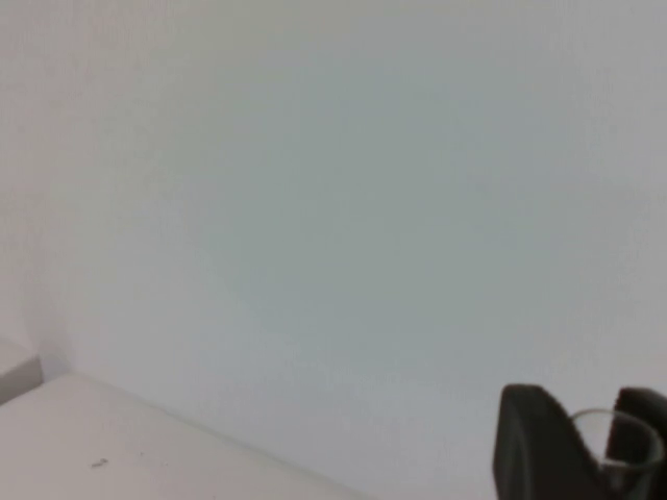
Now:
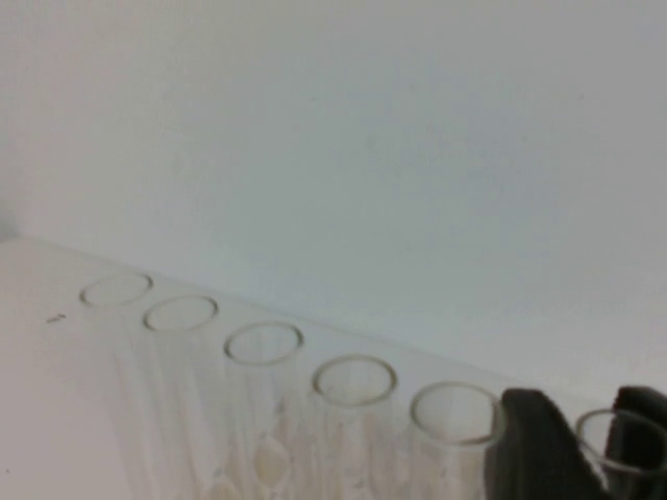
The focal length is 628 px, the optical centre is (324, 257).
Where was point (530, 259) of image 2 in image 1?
hidden
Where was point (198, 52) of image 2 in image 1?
[239, 255]
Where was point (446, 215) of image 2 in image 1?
[441, 407]
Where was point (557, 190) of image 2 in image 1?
hidden
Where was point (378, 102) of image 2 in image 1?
[383, 313]
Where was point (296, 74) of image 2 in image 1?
[317, 282]
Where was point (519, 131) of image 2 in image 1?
[497, 353]
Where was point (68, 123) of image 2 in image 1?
[131, 291]
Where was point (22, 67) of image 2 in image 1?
[96, 244]
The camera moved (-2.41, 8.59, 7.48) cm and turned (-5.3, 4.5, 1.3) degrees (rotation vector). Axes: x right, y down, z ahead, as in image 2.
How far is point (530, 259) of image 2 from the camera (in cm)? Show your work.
Same point in image 1: hidden, so can't triangulate
Depth ≈ 35.2 cm
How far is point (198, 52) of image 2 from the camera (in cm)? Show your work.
Same point in image 1: (239, 255)
Lens distortion: small
Without the rotation = (239, 255) rotated by (5.3, -4.5, -1.3) degrees = (187, 199)
Shift in y = 199 − 52 = 147 px
Pixels from centre = 199 − 257 = -58 px
Depth = (focal length × move down − pixels from centre × move ahead) / shift = (628 × 8.59 − (-58) × 7.48) / 147 = (5394.52 − (-433.84)) / 147 = 5828.36 / 147 = 39.6 cm
